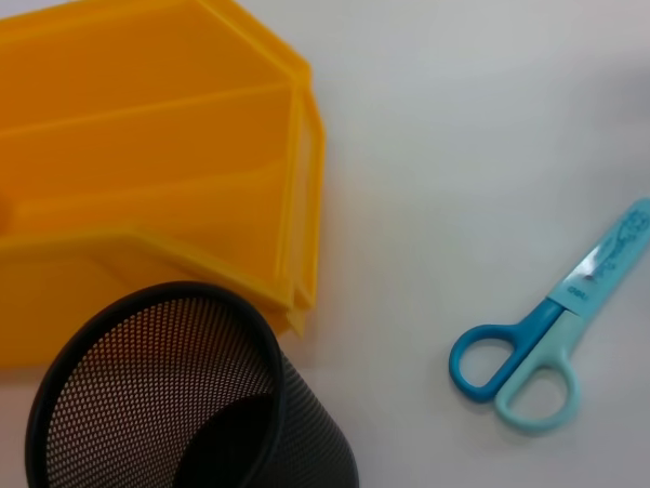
Work out whether the surface at x=106, y=21 or the surface at x=286, y=417 is the more distant one. Answer in a sentence.
Out of the surface at x=106, y=21 and the surface at x=286, y=417, the one further from the camera is the surface at x=106, y=21.
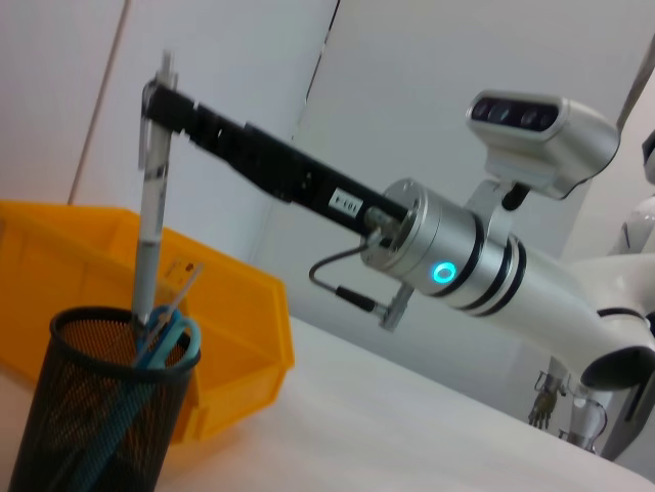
Work out whether the surface at x=400, y=405 or the surface at x=104, y=323 is the more distant one. Answer in a sentence.
Out of the surface at x=400, y=405 and the surface at x=104, y=323, the one further from the camera is the surface at x=400, y=405.
